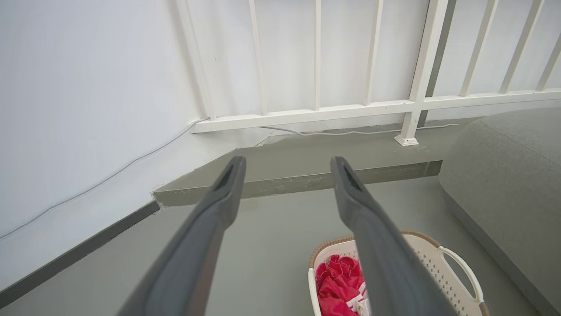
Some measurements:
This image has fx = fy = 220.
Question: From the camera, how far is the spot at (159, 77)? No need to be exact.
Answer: 26 in

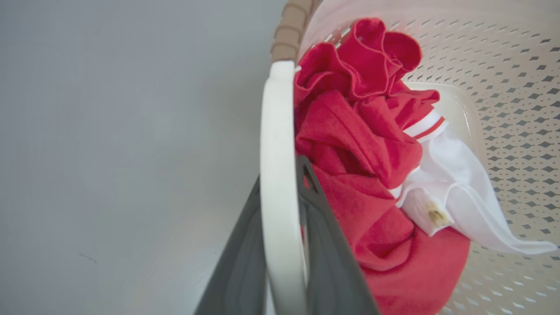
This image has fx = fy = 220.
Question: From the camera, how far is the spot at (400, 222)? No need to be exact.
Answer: 4 in

